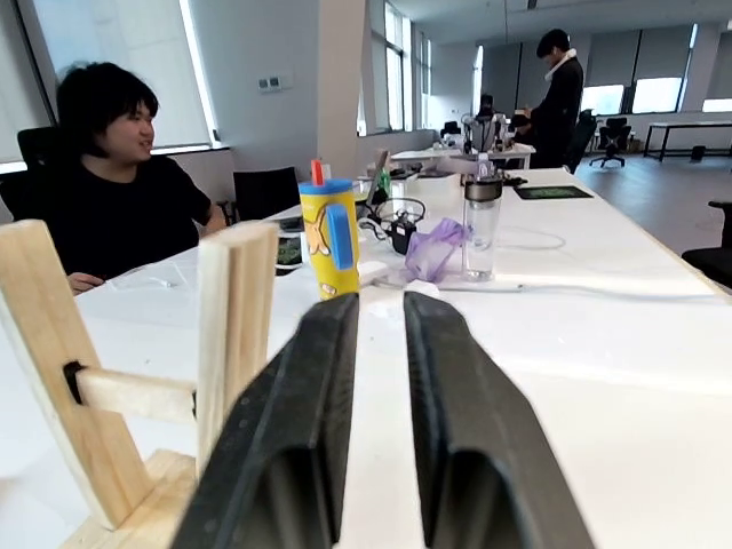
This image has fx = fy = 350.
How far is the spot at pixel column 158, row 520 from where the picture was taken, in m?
Roughly 0.252 m
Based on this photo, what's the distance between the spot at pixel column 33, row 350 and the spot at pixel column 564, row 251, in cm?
Roughly 83.0 cm
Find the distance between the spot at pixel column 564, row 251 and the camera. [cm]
Roughly 74.6 cm
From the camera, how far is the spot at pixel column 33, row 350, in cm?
Roughly 20.5 cm
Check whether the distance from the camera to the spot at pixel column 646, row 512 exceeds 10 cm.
Yes
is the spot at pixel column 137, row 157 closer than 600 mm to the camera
No
